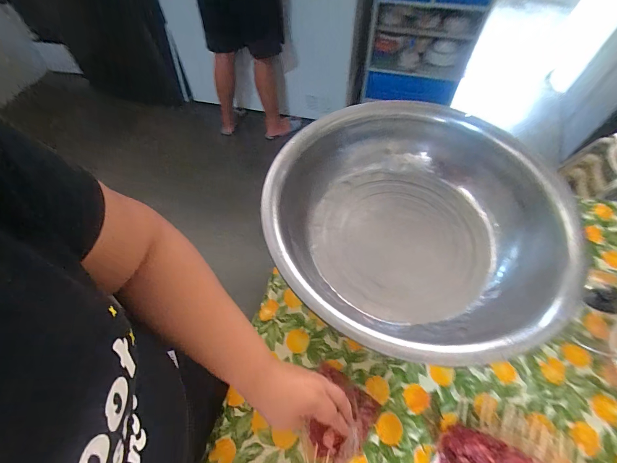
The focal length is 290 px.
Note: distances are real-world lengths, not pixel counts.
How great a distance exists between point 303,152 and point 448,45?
1.570m

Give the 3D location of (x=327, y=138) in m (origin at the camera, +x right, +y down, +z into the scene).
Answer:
(0.046, -0.229, 0.728)

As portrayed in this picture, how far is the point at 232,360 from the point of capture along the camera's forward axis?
368 mm

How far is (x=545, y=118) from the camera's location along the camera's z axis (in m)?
2.020

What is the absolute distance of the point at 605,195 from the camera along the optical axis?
96.2cm

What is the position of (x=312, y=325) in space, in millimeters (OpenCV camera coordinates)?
(8, 194, 607)

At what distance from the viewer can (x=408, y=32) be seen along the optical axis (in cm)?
166.3

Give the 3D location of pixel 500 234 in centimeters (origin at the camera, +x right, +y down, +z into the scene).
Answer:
(38.0, 0.5, 58.4)

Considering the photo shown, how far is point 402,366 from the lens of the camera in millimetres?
568

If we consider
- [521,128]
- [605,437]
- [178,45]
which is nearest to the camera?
[605,437]

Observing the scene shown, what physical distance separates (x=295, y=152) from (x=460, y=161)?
39.1 centimetres

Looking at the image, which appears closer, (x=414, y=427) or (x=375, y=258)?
(x=414, y=427)

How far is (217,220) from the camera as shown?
156.0 centimetres

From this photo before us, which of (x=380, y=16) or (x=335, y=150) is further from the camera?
(x=380, y=16)

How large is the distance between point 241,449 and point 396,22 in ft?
6.585

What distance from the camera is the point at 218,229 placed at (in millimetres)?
1560

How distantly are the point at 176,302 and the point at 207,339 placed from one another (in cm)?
5.9

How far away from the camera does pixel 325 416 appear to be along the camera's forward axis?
37.9 cm

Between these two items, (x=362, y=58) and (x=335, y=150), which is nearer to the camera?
(x=335, y=150)

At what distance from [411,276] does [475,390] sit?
0.798 ft

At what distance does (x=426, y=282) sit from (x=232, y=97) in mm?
1707

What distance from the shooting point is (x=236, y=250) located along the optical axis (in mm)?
1536

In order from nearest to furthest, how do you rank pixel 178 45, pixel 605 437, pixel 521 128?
pixel 605 437 < pixel 178 45 < pixel 521 128
